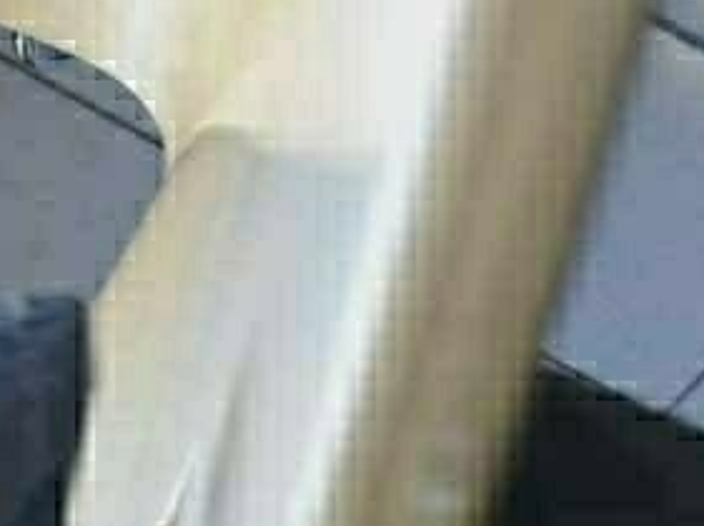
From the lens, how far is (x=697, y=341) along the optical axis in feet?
3.40

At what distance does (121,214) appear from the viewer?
1100 millimetres

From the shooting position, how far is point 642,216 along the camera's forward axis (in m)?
0.98

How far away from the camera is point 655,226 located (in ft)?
3.22

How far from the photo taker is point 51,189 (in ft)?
3.59

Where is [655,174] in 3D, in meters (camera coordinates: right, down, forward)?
(0.179, -0.053, 0.958)

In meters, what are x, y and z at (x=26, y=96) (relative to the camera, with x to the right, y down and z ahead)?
(-0.214, -0.110, 1.046)

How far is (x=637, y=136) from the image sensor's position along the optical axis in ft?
3.13

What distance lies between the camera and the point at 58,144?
3.494 ft

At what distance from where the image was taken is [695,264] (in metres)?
0.99

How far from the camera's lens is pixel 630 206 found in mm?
978
